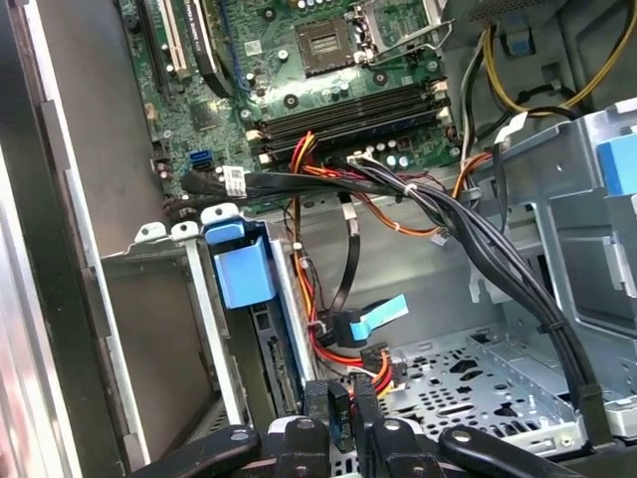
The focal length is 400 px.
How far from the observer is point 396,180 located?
0.26 m

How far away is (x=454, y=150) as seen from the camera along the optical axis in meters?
0.32

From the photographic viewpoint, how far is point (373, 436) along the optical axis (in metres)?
0.11

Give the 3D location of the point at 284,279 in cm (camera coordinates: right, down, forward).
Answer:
(-1.6, 1.8, 19.3)

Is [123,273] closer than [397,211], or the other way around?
[123,273]

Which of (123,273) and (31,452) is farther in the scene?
(31,452)

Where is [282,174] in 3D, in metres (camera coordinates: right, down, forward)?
(-0.022, -0.043, 0.249)

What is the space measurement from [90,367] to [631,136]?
0.813 ft

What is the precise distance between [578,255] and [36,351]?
420 millimetres

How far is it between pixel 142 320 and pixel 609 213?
25.5 centimetres

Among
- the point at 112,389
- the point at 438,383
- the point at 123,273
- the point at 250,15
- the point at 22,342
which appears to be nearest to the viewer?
the point at 112,389

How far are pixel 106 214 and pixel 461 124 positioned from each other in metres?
0.27

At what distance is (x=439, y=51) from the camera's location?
326 millimetres

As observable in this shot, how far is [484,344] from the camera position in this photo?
315 millimetres

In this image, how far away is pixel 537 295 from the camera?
0.20m

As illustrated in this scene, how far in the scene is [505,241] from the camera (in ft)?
0.75

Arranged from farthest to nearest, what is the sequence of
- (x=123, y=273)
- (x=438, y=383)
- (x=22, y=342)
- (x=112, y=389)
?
(x=22, y=342), (x=438, y=383), (x=123, y=273), (x=112, y=389)

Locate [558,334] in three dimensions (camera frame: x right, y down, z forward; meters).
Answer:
(0.122, 0.046, 0.197)

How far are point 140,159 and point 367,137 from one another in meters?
0.18

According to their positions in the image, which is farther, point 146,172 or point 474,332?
point 474,332

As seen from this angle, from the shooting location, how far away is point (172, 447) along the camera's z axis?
0.753ft

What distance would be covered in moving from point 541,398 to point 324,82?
10.50 inches

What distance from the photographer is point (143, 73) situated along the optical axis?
1.065 ft
